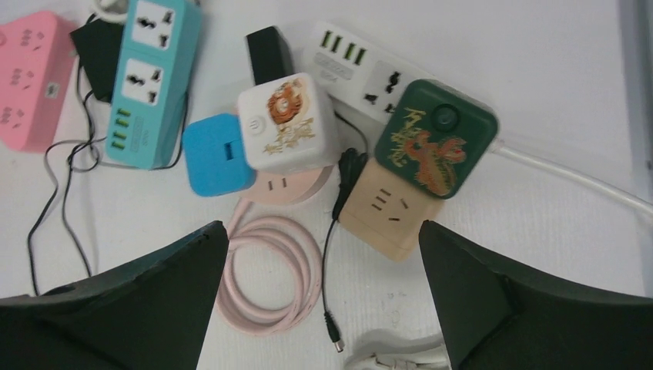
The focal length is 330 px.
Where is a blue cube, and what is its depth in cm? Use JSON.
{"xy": [215, 154], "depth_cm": 27.5}
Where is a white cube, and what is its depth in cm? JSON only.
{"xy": [286, 122], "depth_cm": 21.5}
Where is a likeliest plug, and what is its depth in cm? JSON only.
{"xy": [351, 165], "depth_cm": 27.7}
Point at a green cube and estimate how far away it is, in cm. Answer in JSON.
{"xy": [434, 139], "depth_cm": 18.9}
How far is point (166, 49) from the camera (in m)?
0.29
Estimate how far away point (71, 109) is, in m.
0.36
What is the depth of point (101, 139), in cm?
35.3
